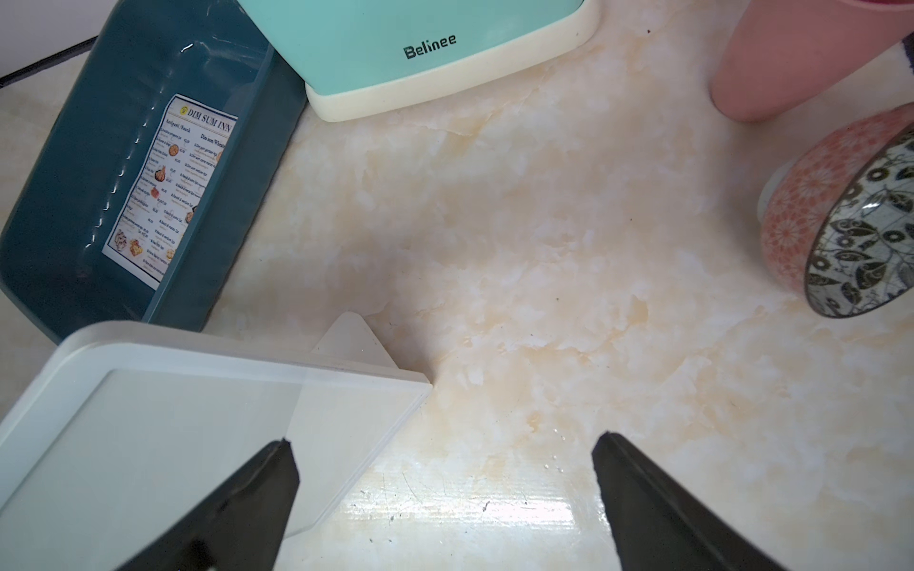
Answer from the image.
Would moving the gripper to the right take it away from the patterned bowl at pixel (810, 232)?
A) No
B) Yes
A) No
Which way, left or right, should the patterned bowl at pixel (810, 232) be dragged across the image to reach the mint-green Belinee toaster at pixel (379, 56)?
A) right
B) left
B) left
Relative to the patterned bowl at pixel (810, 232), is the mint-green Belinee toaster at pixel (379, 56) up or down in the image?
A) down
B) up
B) up
